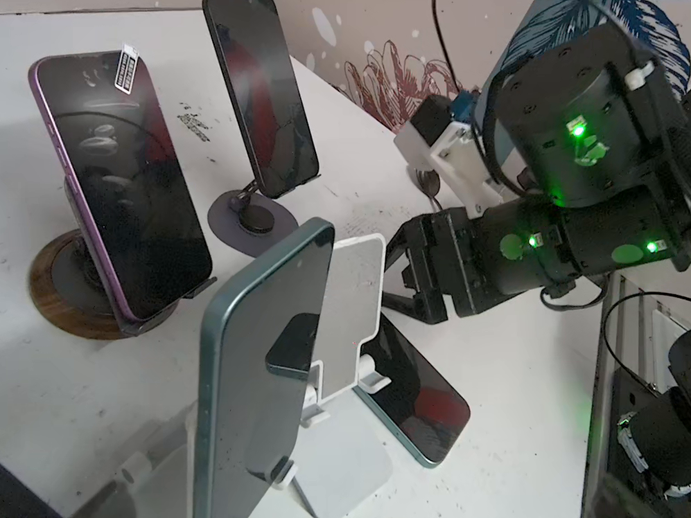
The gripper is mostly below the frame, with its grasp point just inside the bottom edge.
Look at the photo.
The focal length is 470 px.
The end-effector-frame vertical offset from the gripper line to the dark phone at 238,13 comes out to 68 millimetres up.
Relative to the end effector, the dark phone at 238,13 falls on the left.
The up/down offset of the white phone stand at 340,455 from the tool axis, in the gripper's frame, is 176 millimetres down.
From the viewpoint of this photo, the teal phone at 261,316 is 158 millimetres away.
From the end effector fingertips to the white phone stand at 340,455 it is 235 millimetres.
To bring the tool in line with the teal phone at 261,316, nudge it left.
